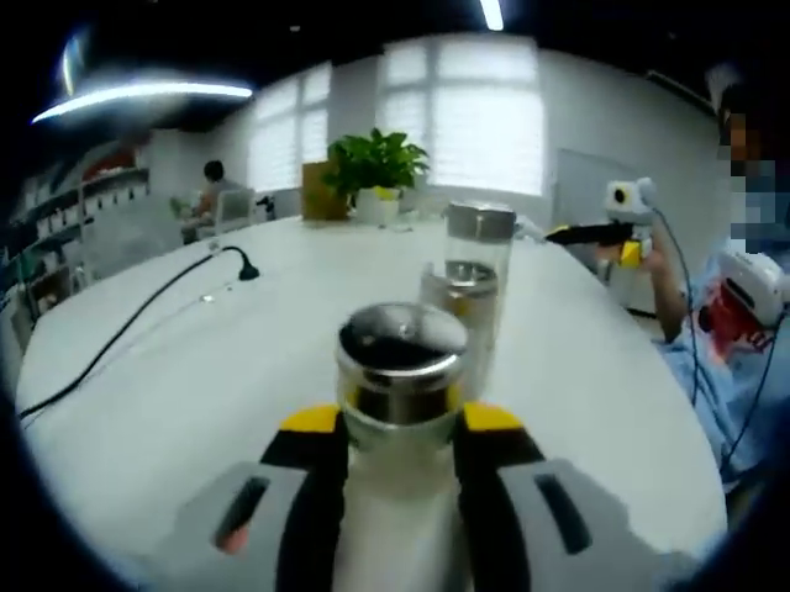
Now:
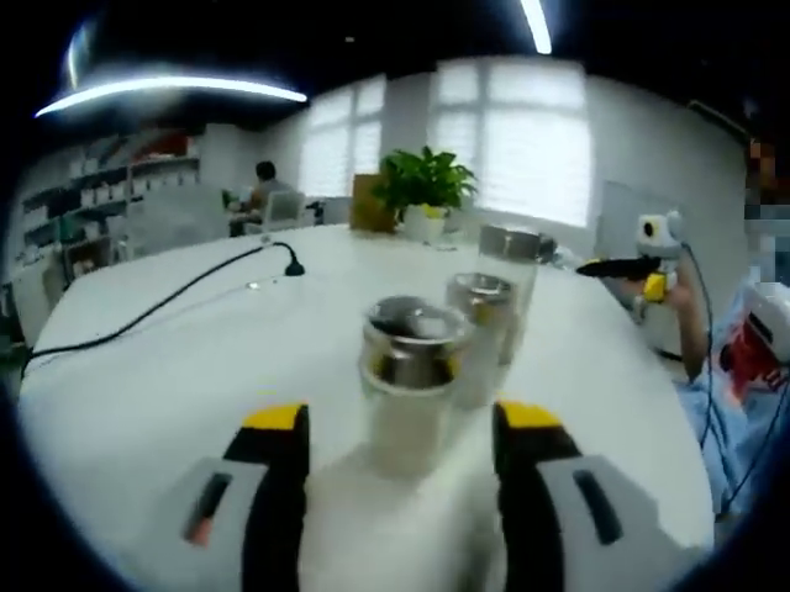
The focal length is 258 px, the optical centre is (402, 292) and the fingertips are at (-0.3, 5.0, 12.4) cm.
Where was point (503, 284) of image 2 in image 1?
[478, 270]
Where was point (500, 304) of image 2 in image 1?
[483, 296]
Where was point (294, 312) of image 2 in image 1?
[256, 317]
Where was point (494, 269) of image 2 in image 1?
[463, 251]
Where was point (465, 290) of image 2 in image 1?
[445, 285]
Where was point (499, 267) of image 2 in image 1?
[468, 248]
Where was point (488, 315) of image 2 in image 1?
[469, 308]
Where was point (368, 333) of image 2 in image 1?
[342, 361]
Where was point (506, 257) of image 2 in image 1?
[479, 238]
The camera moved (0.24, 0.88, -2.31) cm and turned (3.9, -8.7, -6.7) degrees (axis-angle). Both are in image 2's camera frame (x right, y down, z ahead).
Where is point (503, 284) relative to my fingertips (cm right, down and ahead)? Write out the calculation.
Same point in image 1: (478, 270)
Lens distortion: too large to triangulate
Estimated depth ≈ 15.9 cm
Right of the camera ≈ 6.6 cm
Down from the camera ≈ -0.5 cm
From the fingertips = (right, down, depth) − fingertips = (6.6, -0.5, 15.9) − (-0.3, 5.0, 12.4) = (6.9, -5.5, 3.5) cm
Between the fingers? no
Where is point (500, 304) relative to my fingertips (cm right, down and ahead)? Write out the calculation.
Same point in image 1: (483, 296)
Lens distortion: too large to triangulate
Estimated depth ≈ 14.5 cm
Right of the camera ≈ 5.8 cm
Down from the camera ≈ 0.7 cm
From the fingertips = (right, down, depth) − fingertips = (5.8, 0.7, 14.5) − (-0.3, 5.0, 12.4) = (6.1, -4.3, 2.1) cm
Between the fingers? no
